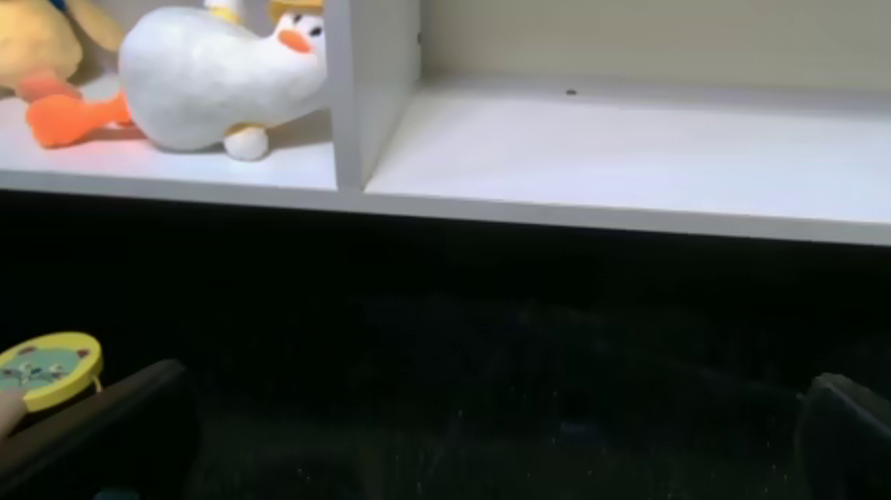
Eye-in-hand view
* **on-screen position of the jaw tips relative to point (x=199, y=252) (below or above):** below
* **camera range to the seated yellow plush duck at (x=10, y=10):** 379 mm
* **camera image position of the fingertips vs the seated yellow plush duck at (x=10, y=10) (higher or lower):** lower
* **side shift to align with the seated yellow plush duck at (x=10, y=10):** 301 mm to the left
